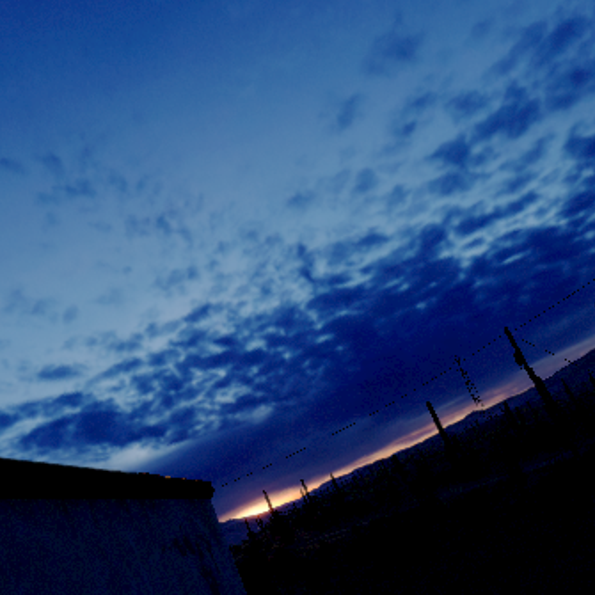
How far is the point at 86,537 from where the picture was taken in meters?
4.24

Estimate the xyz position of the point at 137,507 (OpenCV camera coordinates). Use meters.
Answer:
(-1.72, 2.27, 5.57)

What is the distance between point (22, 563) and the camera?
130 inches

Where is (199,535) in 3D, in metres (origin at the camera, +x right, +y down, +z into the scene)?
(-1.36, 3.30, 7.16)

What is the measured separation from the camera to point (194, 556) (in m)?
6.54

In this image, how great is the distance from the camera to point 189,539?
667cm

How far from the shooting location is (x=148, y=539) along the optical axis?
17.8 ft

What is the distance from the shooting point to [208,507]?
325 inches

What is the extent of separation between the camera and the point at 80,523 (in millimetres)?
4271

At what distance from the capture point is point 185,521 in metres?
6.87

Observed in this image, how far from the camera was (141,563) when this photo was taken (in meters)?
4.98

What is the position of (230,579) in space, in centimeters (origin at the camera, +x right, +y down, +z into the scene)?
(-101, 414, 753)
